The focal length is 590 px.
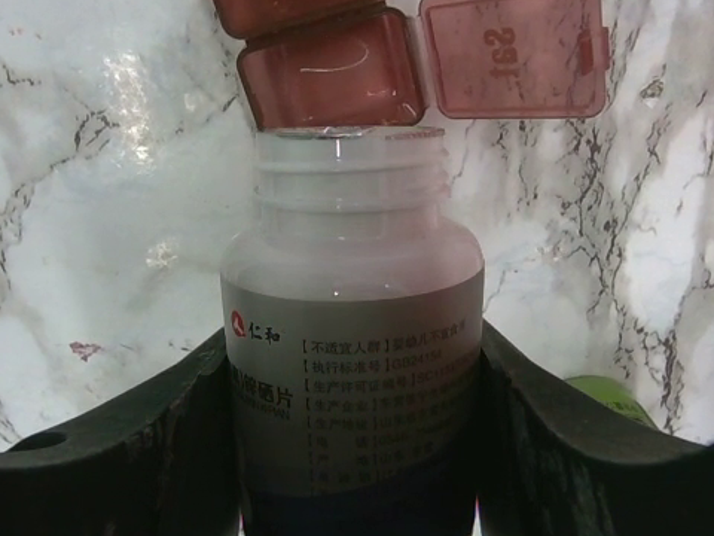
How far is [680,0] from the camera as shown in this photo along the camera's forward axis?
147 mm

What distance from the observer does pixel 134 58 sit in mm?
144

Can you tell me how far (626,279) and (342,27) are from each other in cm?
12.5

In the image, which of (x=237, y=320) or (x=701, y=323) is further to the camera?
(x=701, y=323)

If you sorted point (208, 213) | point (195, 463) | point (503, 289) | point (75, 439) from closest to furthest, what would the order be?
point (75, 439), point (195, 463), point (208, 213), point (503, 289)

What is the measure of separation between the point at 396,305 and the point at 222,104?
86 millimetres

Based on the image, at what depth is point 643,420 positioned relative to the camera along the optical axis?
0.188 meters

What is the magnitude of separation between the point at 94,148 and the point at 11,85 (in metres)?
0.023

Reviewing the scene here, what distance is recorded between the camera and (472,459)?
0.115 meters

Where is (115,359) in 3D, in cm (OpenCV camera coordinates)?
(-7.5, 2.8, 18.5)

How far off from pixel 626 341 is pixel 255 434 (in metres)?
0.146

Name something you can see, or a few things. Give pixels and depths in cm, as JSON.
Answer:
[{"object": "white pill bottle", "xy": [354, 380], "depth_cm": 9.5}, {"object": "lid", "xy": [515, 45], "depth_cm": 11.4}]

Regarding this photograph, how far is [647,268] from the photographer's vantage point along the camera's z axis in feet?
0.610

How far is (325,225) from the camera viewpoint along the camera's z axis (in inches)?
3.79

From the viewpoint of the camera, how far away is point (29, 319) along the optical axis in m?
0.176

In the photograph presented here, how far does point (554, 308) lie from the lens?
19.0 cm

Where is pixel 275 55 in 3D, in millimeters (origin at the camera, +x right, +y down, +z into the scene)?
(-17, -45, 124)
